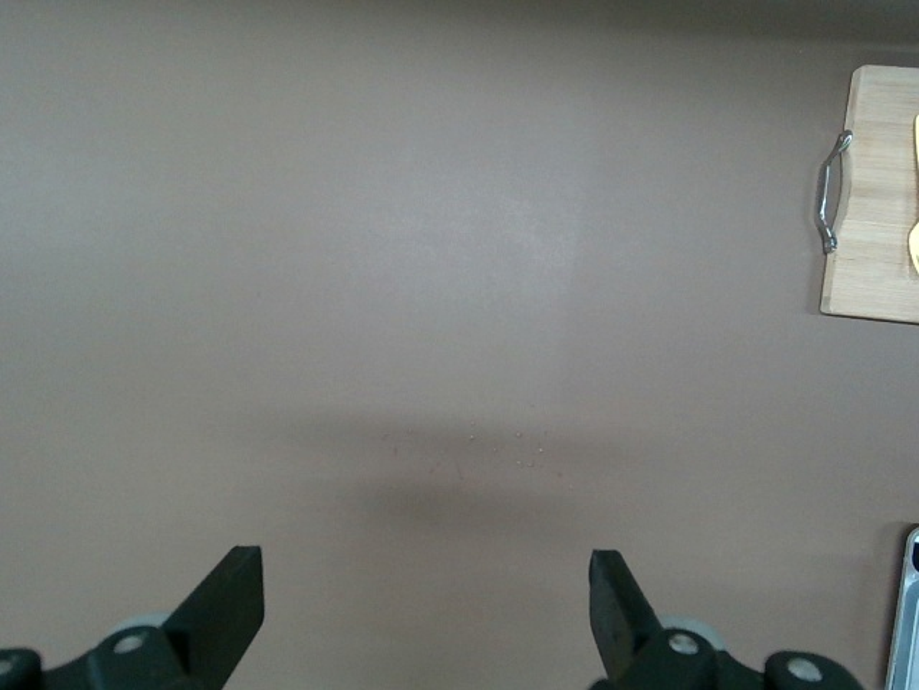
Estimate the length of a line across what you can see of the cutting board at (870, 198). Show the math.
Real size ≈ 24.1 cm
Edges: (870, 66), (870, 318)
Size in pixels = 318 - 66 = 252 px
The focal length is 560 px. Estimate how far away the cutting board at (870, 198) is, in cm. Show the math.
Depth = focal length × real size / size in pixels = 560 × 24.1 / 252 = 53.6 cm
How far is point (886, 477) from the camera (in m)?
0.564
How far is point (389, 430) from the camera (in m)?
0.578
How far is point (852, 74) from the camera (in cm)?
53.6
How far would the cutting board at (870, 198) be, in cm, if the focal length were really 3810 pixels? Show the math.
Depth = focal length × real size / size in pixels = 3810 × 24.1 / 252 = 364.4 cm
